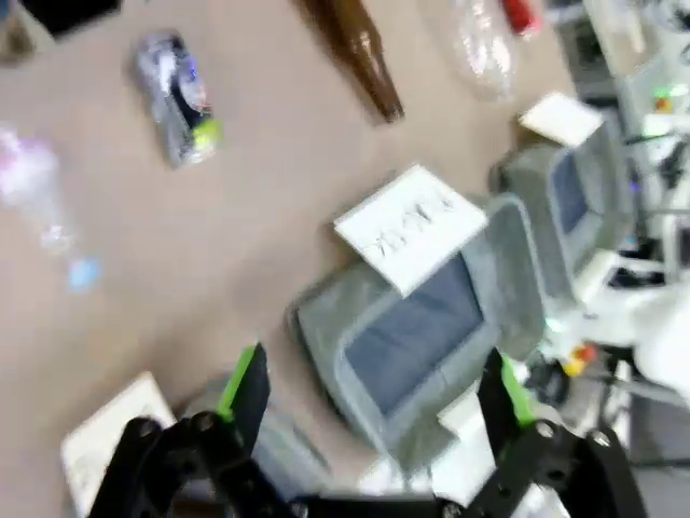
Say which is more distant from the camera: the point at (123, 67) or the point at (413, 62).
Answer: The point at (413, 62).
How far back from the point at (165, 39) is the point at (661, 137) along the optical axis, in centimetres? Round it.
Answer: The point at (661, 137) is 88 centimeters farther back.
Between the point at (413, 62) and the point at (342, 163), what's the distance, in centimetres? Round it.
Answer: Best guess: 18 centimeters.
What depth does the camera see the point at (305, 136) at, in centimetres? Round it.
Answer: Its depth is about 39 centimeters.
